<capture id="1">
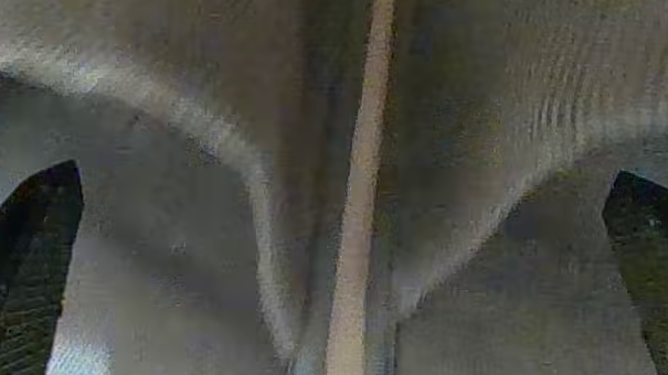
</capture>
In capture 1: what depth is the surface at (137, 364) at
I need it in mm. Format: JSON {"result_mm": 144}
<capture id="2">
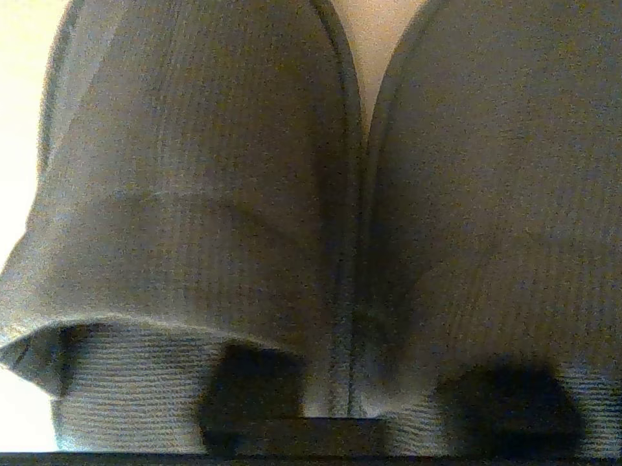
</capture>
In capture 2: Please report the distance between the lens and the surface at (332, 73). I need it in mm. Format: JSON {"result_mm": 139}
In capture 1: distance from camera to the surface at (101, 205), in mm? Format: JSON {"result_mm": 144}
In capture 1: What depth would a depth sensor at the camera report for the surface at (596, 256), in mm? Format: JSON {"result_mm": 148}
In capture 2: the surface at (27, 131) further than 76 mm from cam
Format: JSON {"result": true}
